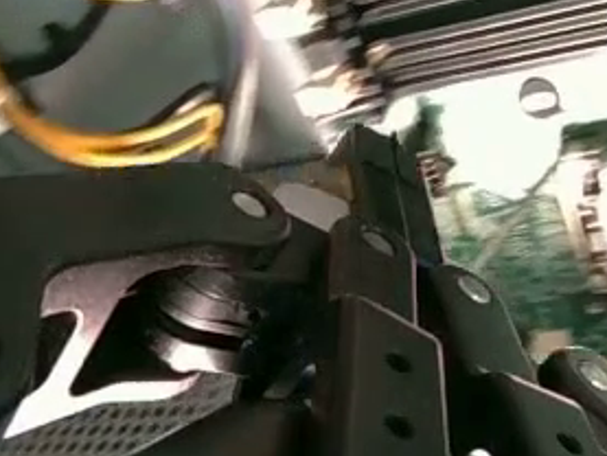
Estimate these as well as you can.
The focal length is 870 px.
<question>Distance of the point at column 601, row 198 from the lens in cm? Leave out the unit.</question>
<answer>20.7</answer>
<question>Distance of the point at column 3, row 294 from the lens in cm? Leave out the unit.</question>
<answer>8.1</answer>
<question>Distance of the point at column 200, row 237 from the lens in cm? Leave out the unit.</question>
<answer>10.4</answer>
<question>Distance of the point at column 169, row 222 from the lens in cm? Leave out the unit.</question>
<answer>10.4</answer>
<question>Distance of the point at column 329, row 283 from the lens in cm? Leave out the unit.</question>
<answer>10.9</answer>
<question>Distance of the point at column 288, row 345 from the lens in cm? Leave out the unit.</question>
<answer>11.5</answer>
